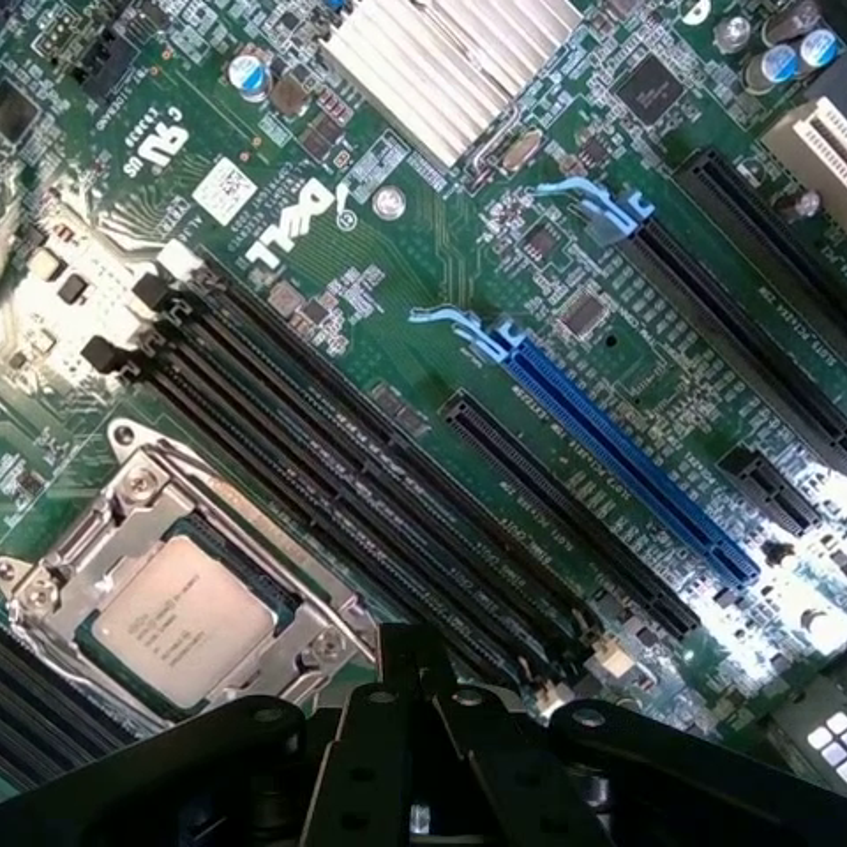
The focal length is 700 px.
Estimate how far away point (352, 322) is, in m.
0.179
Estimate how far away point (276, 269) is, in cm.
17.7
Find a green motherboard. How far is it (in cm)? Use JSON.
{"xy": [373, 267], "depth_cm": 17.6}
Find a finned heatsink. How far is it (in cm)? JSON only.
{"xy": [452, 62], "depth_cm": 15.8}
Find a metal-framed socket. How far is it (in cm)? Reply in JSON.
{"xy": [74, 572], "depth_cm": 19.2}
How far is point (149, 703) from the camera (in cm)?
20.2
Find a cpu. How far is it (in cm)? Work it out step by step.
Location: (177, 618)
Edges: (128, 582), (229, 675)
Apparent size = √((229 − 128)² + (675 − 582)²) = 137 px
Physical size ≈ 3.8 cm
Distance = focal length × physical size / apparent size = 700 × 3.8 / 137 = 19.4 cm
